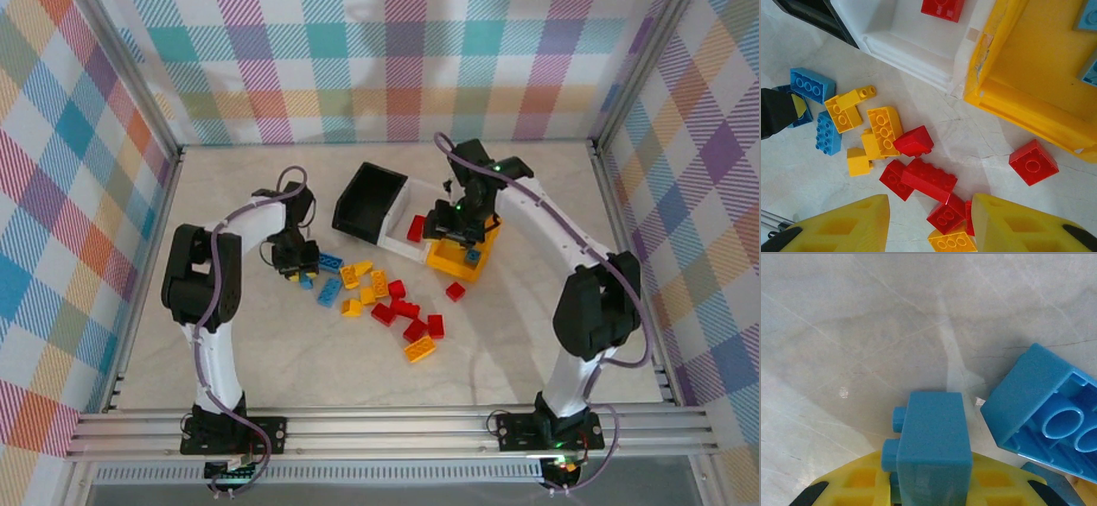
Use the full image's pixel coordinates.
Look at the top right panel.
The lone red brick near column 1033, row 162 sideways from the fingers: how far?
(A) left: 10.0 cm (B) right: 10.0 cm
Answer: B
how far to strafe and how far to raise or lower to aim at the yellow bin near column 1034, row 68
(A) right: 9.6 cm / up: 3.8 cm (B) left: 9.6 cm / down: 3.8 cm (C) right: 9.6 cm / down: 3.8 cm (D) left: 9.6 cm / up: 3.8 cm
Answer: A
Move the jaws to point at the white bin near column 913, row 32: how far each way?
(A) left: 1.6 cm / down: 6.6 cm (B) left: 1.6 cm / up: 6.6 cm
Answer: B
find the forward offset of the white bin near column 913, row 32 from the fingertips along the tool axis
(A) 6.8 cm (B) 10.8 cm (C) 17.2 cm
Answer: C
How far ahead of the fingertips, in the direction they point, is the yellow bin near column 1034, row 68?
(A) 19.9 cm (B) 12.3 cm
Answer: B
